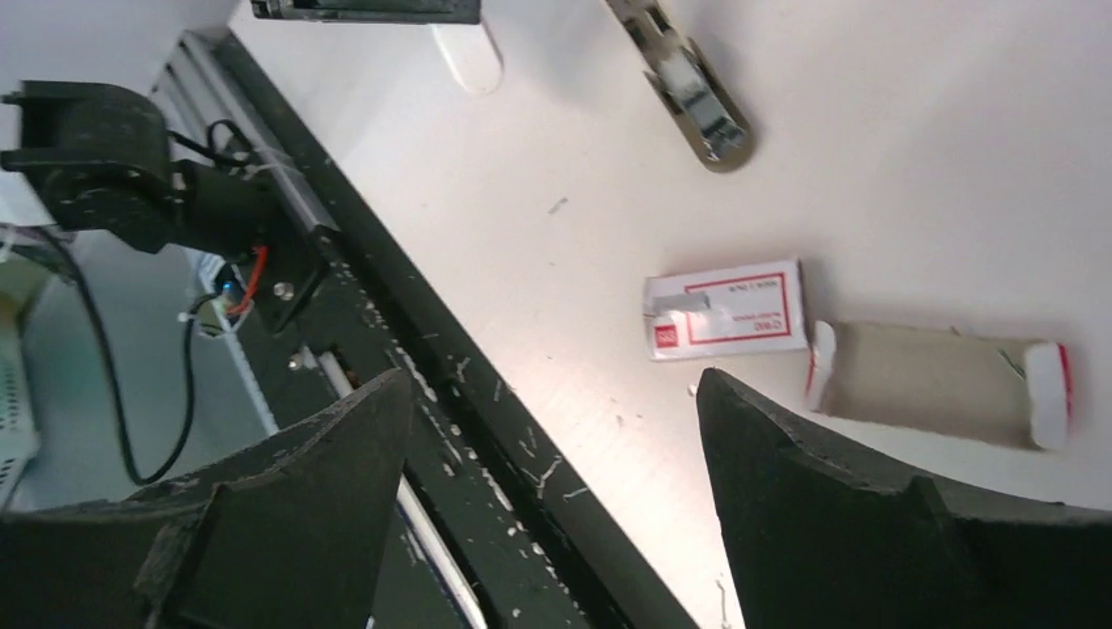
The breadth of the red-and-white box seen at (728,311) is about 3.6 centimeters.
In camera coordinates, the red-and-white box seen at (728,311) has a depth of 23.7 centimeters.
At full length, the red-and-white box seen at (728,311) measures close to 6.6 centimeters.
